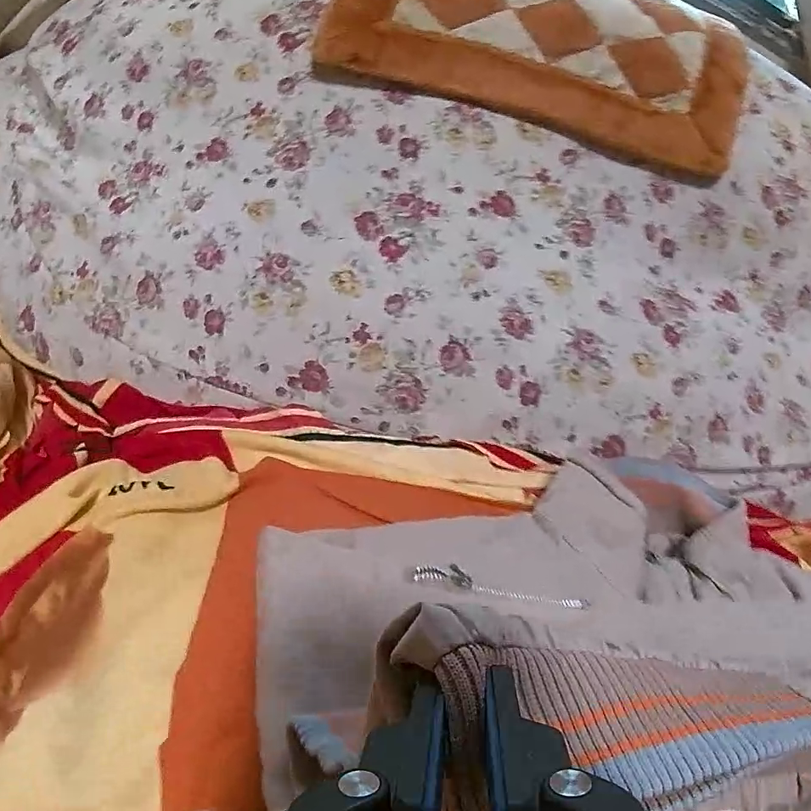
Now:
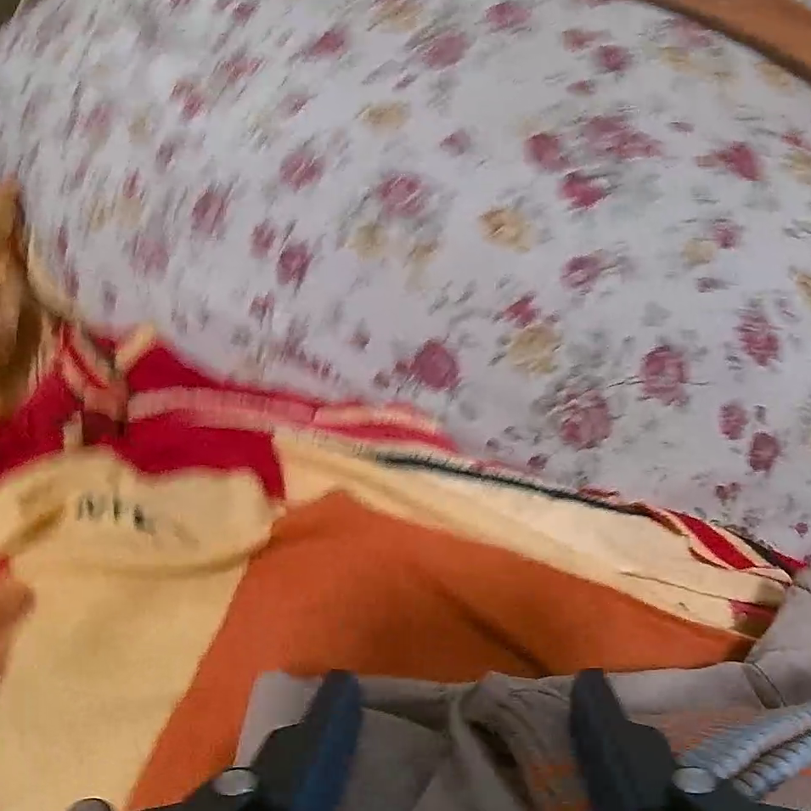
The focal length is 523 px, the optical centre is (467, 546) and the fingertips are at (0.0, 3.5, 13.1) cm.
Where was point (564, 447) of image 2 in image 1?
[398, 414]
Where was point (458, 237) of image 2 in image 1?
[317, 292]
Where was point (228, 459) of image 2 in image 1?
[196, 450]
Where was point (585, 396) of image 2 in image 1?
[407, 380]
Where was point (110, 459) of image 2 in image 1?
[117, 461]
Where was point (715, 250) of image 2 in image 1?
[482, 271]
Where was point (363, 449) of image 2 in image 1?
[276, 434]
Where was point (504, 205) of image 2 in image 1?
[343, 267]
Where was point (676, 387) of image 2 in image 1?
[464, 364]
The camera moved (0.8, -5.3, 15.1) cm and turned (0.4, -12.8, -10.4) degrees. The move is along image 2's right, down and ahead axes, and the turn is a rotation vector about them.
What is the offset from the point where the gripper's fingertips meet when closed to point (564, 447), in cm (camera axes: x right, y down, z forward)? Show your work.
Match in image 1: (398, 414)
Lens distortion: too large to triangulate
Depth by eye: about 25.3 cm
Right of the camera: about 4.8 cm
Down from the camera: about -4.9 cm
From the fingertips = (right, down, depth) - fingertips = (4.8, -4.9, 25.3) - (0.0, 3.5, 13.1) = (4.8, -8.4, 12.2) cm
If I closed now, would that point be between the fingertips? no
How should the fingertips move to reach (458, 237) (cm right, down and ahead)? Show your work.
Match in image 1: (317, 292)
Lens distortion: too large to triangulate
Depth by eye: about 22.5 cm
Right of the camera: about -0.5 cm
Down from the camera: about -15.2 cm
From the fingertips = (right, down, depth) - fingertips = (-0.5, -15.2, 22.5) - (0.0, 3.5, 13.1) = (-0.5, -18.7, 9.4) cm
If I closed now, would that point be between the fingertips? no
